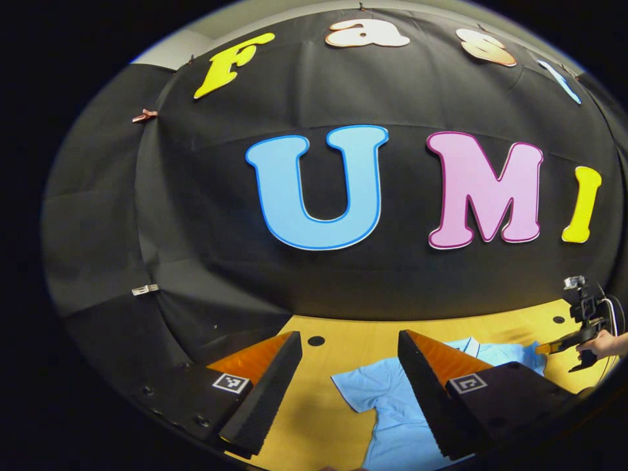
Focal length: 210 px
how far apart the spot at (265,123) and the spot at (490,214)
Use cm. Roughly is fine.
60 centimetres
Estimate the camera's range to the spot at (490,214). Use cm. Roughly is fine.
35 centimetres
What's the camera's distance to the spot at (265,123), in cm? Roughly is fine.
45 centimetres
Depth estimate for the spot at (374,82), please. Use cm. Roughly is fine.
36 centimetres
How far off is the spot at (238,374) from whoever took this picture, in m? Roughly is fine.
0.08 metres
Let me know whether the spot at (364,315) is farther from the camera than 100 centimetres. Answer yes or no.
no
